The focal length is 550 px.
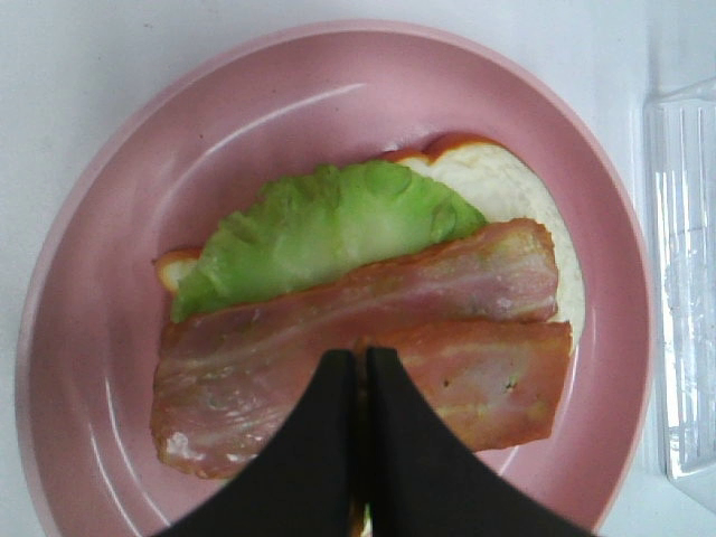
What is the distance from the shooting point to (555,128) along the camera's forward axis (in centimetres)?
19.1

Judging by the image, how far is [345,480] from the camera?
2.90 inches

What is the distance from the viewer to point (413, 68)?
0.179 metres

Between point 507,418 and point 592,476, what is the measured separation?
57 mm

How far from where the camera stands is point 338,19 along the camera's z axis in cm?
19.1

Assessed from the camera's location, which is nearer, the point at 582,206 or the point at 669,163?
the point at 582,206

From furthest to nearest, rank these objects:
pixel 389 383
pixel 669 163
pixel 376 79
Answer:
pixel 669 163, pixel 376 79, pixel 389 383

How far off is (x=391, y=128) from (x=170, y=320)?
96 millimetres

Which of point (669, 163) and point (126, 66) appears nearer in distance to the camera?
point (126, 66)

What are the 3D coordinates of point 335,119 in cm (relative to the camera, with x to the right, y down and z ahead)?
(-0.7, -4.2, 18.4)

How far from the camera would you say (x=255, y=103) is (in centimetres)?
17.0

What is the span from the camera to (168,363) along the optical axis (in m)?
0.149

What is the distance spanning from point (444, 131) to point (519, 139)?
0.088ft

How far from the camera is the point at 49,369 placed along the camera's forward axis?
146 millimetres

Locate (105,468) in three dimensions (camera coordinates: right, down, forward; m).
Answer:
(-0.072, 0.065, 0.161)

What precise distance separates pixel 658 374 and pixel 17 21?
0.280m

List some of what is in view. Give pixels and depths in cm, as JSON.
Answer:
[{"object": "green lettuce leaf", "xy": [323, 224], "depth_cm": 16.4}]

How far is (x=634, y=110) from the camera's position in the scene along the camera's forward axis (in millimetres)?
241
